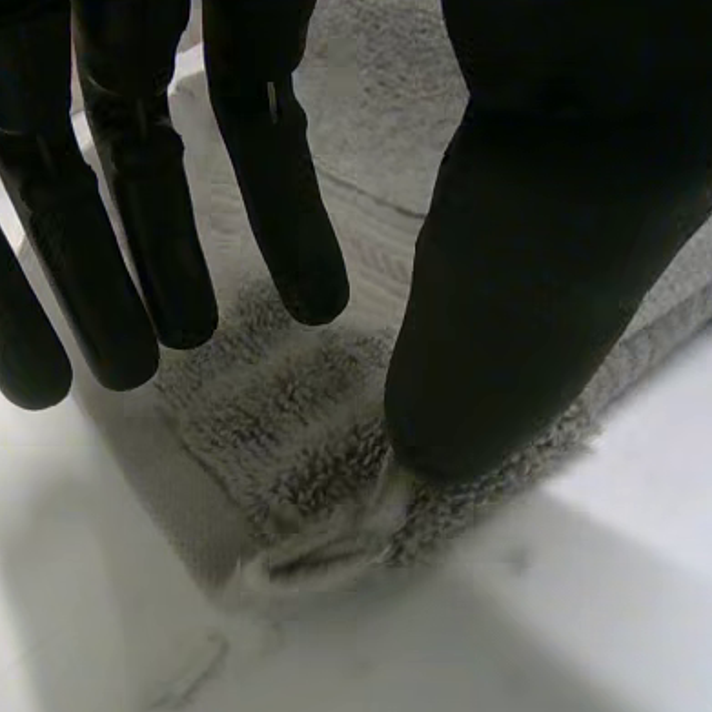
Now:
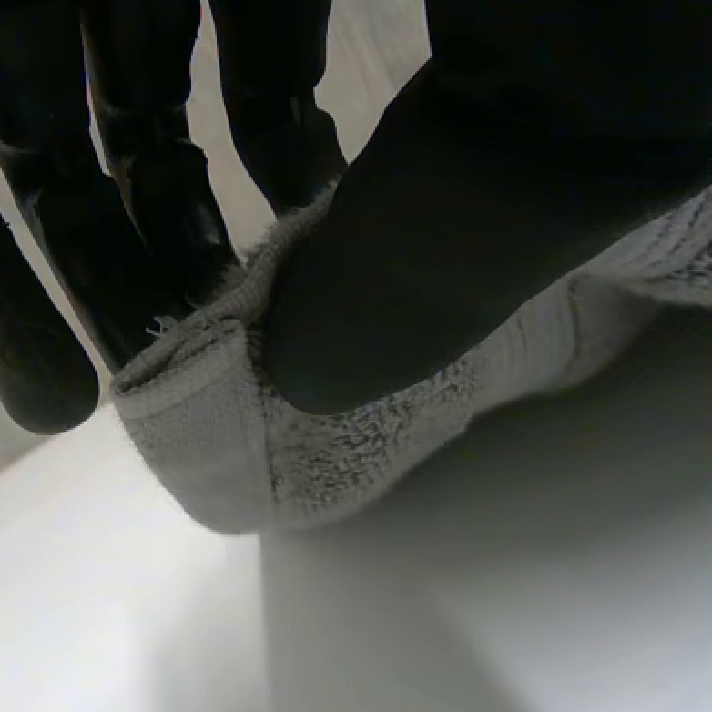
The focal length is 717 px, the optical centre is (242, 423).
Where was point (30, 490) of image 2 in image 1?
out of view
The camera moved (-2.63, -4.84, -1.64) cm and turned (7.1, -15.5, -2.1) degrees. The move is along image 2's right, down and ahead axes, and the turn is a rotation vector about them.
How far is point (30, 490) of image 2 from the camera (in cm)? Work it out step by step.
In image 1: out of view, so can't triangulate
Estimated depth ≈ 55.8 cm
